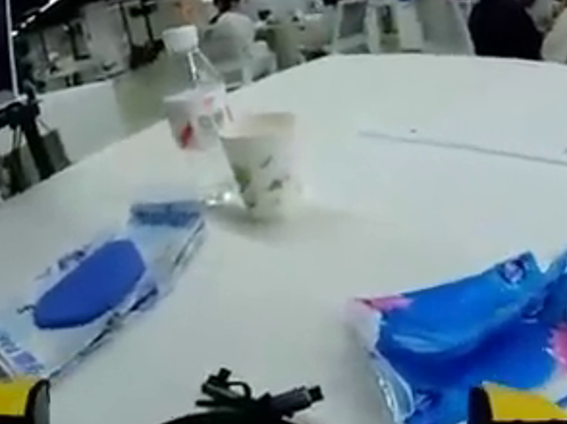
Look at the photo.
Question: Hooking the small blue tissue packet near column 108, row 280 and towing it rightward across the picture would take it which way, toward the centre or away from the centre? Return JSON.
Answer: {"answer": "toward the centre"}

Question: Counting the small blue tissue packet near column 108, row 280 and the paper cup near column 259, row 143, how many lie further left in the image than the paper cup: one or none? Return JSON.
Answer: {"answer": "one"}

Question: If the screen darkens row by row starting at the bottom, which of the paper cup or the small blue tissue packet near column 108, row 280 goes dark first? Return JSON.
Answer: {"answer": "the small blue tissue packet"}

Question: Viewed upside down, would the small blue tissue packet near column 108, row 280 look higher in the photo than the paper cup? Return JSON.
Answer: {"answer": "yes"}

